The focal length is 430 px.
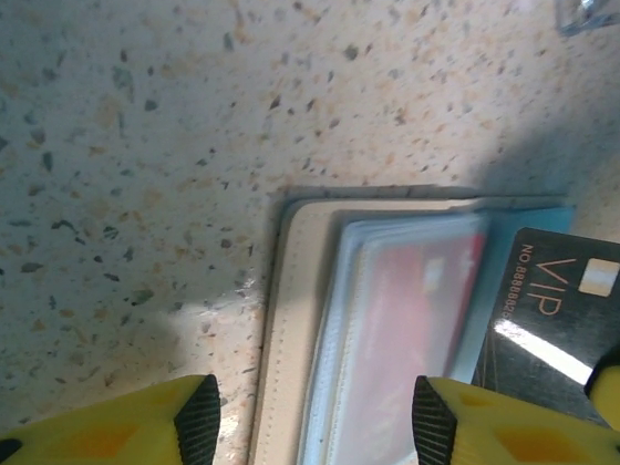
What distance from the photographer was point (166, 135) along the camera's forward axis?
0.080 metres

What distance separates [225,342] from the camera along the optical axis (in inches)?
4.08

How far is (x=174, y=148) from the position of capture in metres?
0.081

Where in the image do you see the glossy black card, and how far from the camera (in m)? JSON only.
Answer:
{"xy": [548, 327], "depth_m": 0.142}

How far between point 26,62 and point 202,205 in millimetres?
38

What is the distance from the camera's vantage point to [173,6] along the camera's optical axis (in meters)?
0.074

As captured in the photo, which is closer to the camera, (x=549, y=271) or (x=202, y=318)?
(x=202, y=318)

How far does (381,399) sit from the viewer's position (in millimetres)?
138

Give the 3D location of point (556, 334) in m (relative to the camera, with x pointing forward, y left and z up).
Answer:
(0.141, -0.081, -0.034)

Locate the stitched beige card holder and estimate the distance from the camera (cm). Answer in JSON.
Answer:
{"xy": [282, 307], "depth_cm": 11.0}

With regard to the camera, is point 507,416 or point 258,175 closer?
point 507,416

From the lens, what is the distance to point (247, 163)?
0.302ft

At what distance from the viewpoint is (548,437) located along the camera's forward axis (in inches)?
2.62

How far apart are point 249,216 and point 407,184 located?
52 millimetres

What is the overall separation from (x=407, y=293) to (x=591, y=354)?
0.066 metres

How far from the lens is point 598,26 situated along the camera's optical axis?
148 mm

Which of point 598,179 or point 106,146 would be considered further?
point 598,179

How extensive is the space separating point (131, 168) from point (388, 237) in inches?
2.60

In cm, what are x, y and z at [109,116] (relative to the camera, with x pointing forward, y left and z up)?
(7.3, 3.4, 2.0)
